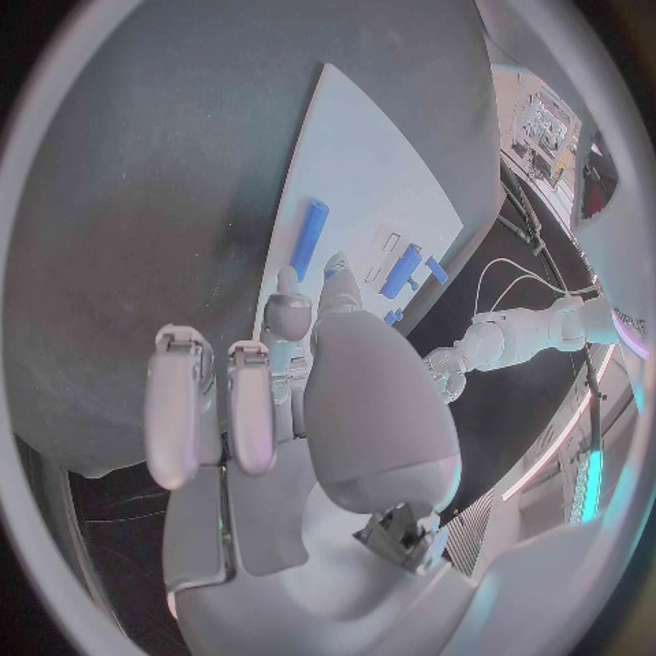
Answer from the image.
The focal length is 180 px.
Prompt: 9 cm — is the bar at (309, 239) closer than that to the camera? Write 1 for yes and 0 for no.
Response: 0

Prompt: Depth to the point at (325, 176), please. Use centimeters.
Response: ~10.6 cm

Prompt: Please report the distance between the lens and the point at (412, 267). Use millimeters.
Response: ~202 mm

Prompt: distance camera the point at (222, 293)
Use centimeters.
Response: ~12.8 cm

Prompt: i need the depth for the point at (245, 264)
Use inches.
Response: ~4.9 in

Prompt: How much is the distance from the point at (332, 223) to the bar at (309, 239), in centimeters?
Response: ~3.2 cm

